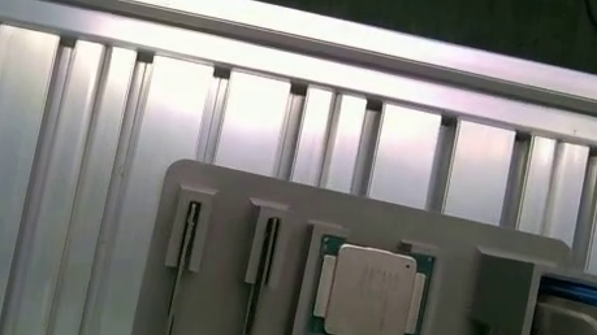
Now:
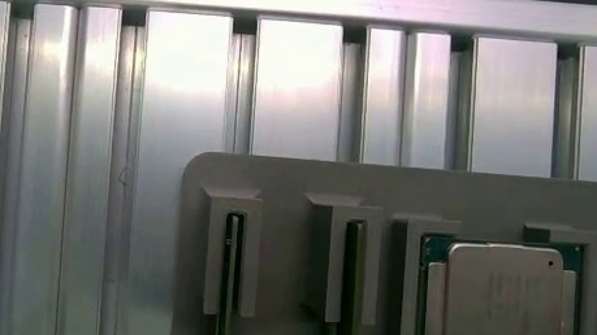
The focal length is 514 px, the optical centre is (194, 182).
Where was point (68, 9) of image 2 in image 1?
[99, 46]
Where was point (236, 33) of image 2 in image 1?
[215, 77]
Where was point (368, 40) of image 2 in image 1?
[308, 96]
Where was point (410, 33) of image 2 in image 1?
[338, 94]
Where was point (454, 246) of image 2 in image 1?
[343, 245]
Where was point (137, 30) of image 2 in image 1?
[146, 67]
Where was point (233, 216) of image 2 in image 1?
[193, 203]
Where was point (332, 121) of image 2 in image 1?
[274, 148]
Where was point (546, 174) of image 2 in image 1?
[420, 205]
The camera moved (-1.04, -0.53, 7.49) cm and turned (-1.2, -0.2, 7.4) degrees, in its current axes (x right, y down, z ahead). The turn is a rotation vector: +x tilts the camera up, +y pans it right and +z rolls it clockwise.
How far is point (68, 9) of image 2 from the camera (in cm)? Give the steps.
In image 1: (99, 46)
Lens distortion: small
Without the rotation = (99, 46) rotated by (1.2, 0.2, -7.4) degrees = (83, 48)
Parallax in y = 48 - 9 = 39 px
Pixels from centre = 48 - 182 = -134 px
Depth = (focal length · move down - pixels from centre · move ahead) / parallax = (514 · (-0.53) - (-134) · 7.49) / 39 = (-272.42 - (-1003.66)) / 39 = 731.24 / 39 = 18.7 cm
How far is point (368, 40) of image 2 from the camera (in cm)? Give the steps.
In image 1: (308, 96)
Lens distortion: small
Without the rotation = (308, 96) rotated by (1.2, 0.2, -7.4) degrees = (298, 71)
Parallax in x = 298 - 368 = -70 px
Pixels from centre = 298 - 194 = 104 px
Depth = (focal length · move right - pixels from centre · move ahead) / parallax = (514 · (-1.04) - 104 · 7.49) / (-70) = (-534.56 - 778.96) / (-70) = -1313.52 / (-70) = 18.8 cm
